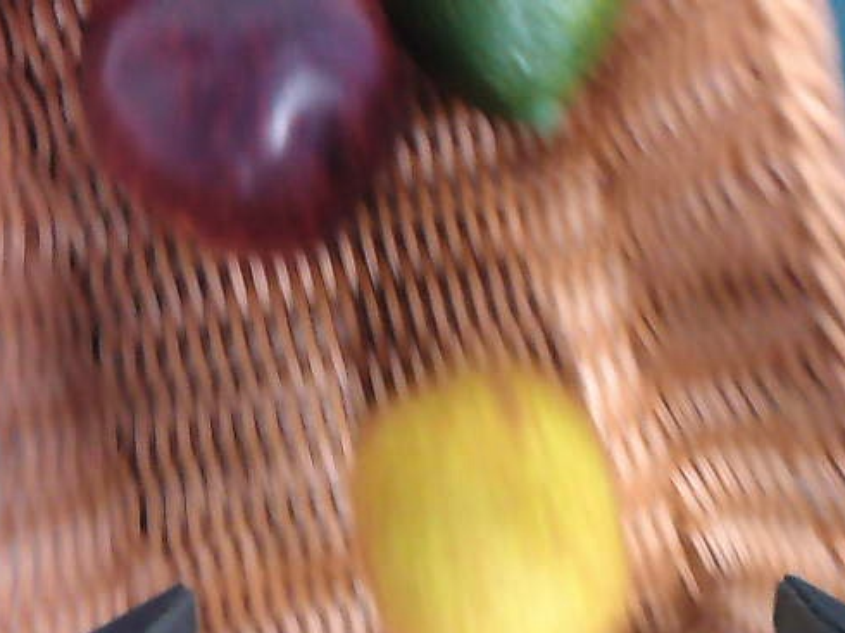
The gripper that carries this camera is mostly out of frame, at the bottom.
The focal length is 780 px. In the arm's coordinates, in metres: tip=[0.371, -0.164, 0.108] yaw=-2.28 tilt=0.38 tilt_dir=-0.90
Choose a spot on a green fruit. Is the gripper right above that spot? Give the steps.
Green fruit: at (511, 42)
Spot straight below the gripper: (483, 569)
Gap right in the image ≈ 0.006 m
Gap up in the image ≈ 0.104 m
Image right, in the arm's axes = (cos(yaw), sin(yaw)) = (cos(-2.28), sin(-2.28)) = (-0.651, -0.759)
Image up, in the arm's axes = (-sin(yaw), cos(yaw)) = (0.759, -0.651)
Move = gap right × image right + gap up × image up = 0.006 × (-0.651, -0.759) + 0.104 × (0.759, -0.651) = (0.075, -0.072) m
New position = tip + move = (0.371, -0.164) + (0.075, -0.072) = (0.446, -0.236) m
Length of the move = √(0.075² + (-0.072)²) = 0.104 m
Lined up (within 0.02 m)? 0.104 ≥ 0.02, so no
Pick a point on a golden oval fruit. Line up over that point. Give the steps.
Golden oval fruit: at (492, 537)
Spot straight below the gripper: (483, 569)
Gap right in the image ≈ 0.001 m
Gap up in the image ≈ 0.006 m
Image right, in the arm's axes = (cos(yaw), sin(yaw)) = (cos(-2.28), sin(-2.28)) = (-0.651, -0.759)
Image up, in the arm's axes = (-sin(yaw), cos(yaw)) = (0.759, -0.651)
Move = gap right × image right + gap up × image up = 0.001 × (-0.651, -0.759) + 0.006 × (0.759, -0.651) = (0.004, -0.005) m
New position = tip + move = (0.371, -0.164) + (0.004, -0.005) = (0.375, -0.169) m
Length of the move = √(0.004² + (-0.005)²) = 0.006 m
Lined up before the move (within 0.02 m)? 0.006 < 0.02, so yes
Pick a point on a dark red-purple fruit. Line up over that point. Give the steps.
Dark red-purple fruit: at (244, 112)
Spot straight below the gripper: (483, 569)
Gap right in the image ≈ -0.043 m
Gap up in the image ≈ 0.083 m
Image right, in the arm's axes = (cos(yaw), sin(yaw)) = (cos(-2.28), sin(-2.28)) = (-0.651, -0.759)
Image up, in the arm's axes = (-sin(yaw), cos(yaw)) = (0.759, -0.651)
Move = gap right × image right + gap up × image up = -0.043 × (-0.651, -0.759) + 0.083 × (0.759, -0.651) = (0.091, -0.021) m
New position = tip + move = (0.371, -0.164) + (0.091, -0.021) = (0.462, -0.185) m
Length of the move = √(0.091² + (-0.021)²) = 0.093 m
Lined up before the move (within 0.02 m)? 0.093 ≥ 0.02, so no
